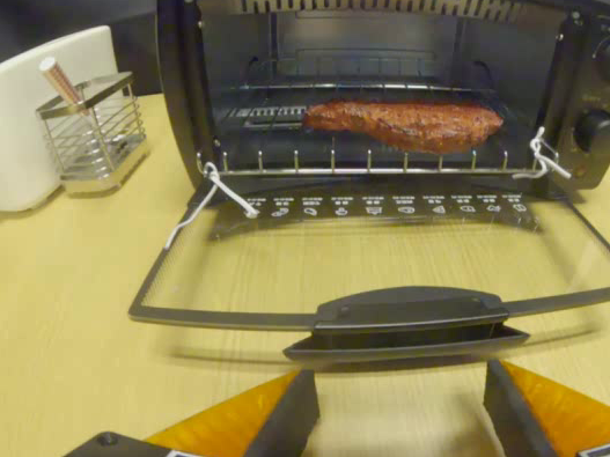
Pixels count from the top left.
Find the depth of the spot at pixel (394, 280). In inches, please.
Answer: 8.9 in
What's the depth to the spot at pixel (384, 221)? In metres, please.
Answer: 0.273 m
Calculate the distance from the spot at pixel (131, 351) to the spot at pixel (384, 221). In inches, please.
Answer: 8.1 in
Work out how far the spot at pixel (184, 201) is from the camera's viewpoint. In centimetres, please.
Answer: 32.4 cm
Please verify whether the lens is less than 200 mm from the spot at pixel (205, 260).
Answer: no
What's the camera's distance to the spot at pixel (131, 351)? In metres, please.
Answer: 0.202 m
